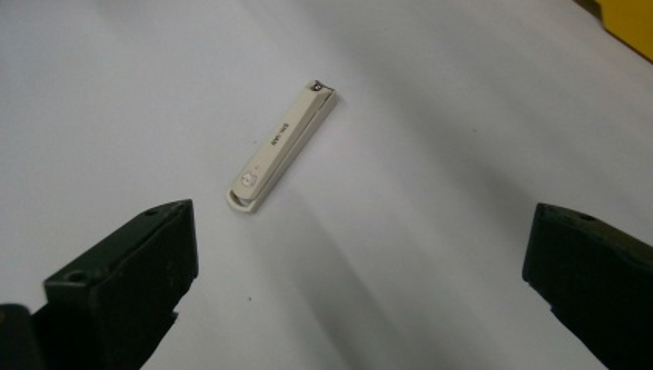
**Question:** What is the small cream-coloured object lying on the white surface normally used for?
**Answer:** It is normally used for trimming fingernails and toenails.

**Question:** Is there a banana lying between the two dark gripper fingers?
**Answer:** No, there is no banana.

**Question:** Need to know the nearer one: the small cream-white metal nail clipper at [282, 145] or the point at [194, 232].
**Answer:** The point at [194, 232].

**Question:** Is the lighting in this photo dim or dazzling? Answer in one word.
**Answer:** Dim

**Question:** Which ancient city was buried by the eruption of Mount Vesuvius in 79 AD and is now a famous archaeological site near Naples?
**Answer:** The city was Pompeii.

